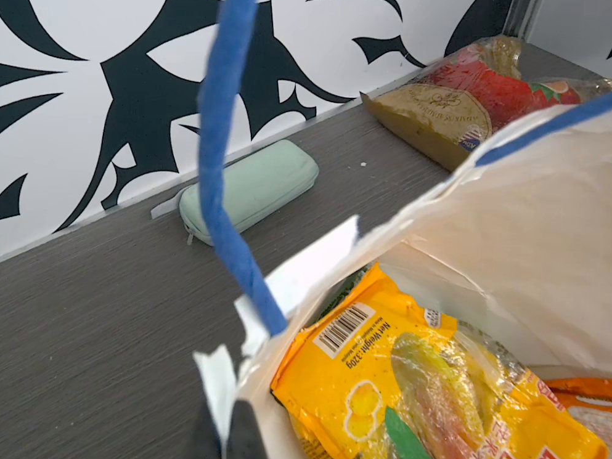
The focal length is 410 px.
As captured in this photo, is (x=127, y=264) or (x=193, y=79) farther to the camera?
(x=193, y=79)

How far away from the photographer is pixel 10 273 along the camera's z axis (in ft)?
1.50

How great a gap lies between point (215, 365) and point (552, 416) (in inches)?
12.15

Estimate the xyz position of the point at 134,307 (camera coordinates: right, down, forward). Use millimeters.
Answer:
(-191, 81, 439)

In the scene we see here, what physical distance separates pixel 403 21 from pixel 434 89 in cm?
16.0

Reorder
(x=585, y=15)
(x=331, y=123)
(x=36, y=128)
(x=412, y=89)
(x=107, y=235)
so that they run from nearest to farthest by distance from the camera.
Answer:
1. (x=36, y=128)
2. (x=107, y=235)
3. (x=412, y=89)
4. (x=331, y=123)
5. (x=585, y=15)

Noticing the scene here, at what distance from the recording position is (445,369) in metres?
0.34

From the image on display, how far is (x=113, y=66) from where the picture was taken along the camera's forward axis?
0.44 m

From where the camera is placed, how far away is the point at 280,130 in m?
0.65

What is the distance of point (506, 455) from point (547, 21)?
72.6 cm

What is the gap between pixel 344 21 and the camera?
602 millimetres

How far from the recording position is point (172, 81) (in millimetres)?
500

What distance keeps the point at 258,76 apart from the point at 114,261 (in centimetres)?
30.8

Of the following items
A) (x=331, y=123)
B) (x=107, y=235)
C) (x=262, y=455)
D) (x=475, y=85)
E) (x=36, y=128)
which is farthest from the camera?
(x=331, y=123)

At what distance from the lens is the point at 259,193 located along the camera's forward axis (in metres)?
0.50

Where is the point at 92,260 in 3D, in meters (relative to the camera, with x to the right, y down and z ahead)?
(-0.264, 0.036, 0.473)

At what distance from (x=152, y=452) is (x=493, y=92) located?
20.55 inches

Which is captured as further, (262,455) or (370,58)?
(370,58)

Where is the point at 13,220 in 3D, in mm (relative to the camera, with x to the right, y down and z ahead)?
(-385, -9, 479)

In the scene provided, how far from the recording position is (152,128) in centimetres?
52.2

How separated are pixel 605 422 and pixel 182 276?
366 mm

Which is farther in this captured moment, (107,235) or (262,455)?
(107,235)

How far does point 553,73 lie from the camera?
70.6cm
